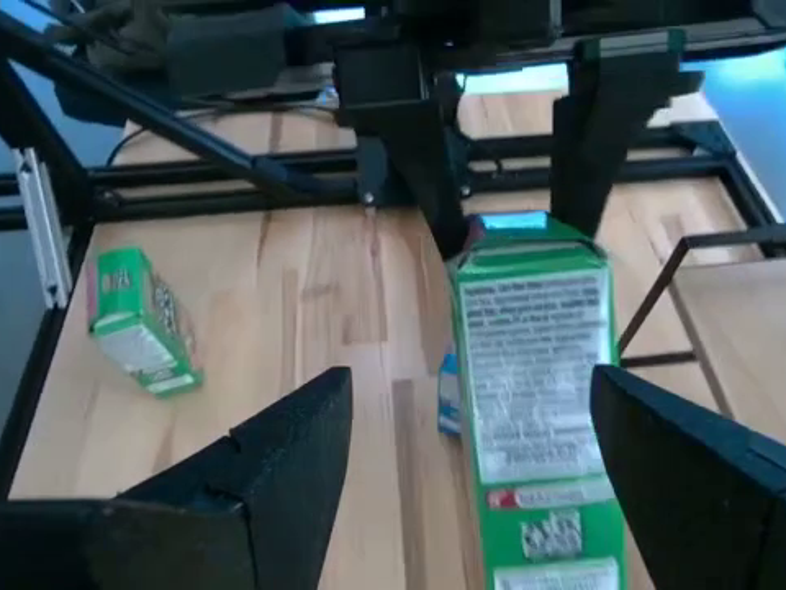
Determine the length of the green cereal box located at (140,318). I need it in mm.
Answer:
131
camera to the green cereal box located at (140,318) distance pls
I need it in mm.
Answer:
382
